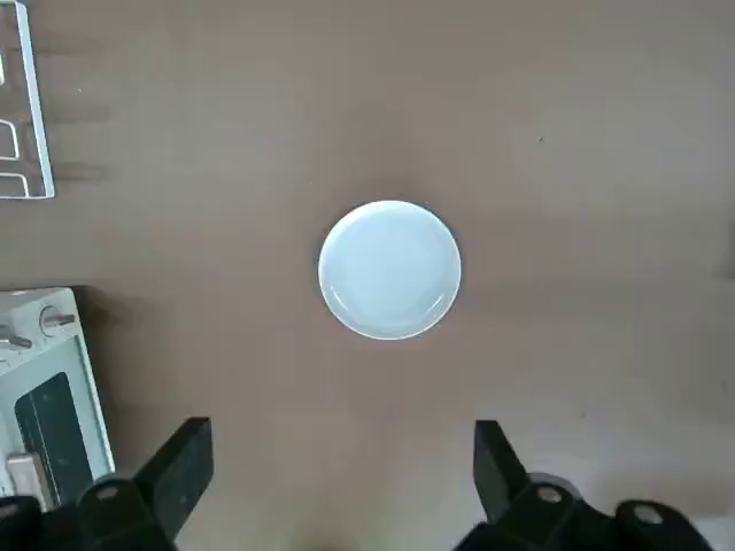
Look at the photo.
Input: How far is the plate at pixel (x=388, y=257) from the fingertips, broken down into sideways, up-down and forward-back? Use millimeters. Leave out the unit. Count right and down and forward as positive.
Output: (+26, -27, +445)
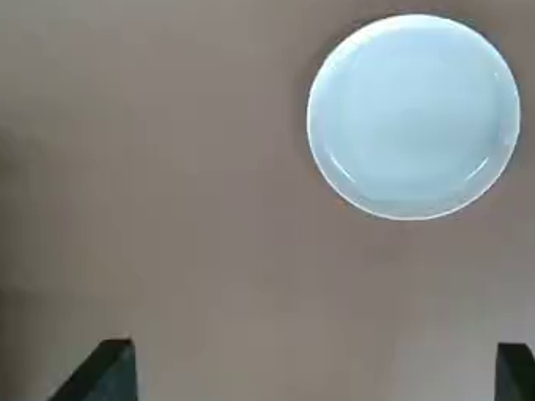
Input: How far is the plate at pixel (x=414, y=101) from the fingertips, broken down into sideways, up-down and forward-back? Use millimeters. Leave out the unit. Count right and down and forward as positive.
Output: (+57, -47, +397)
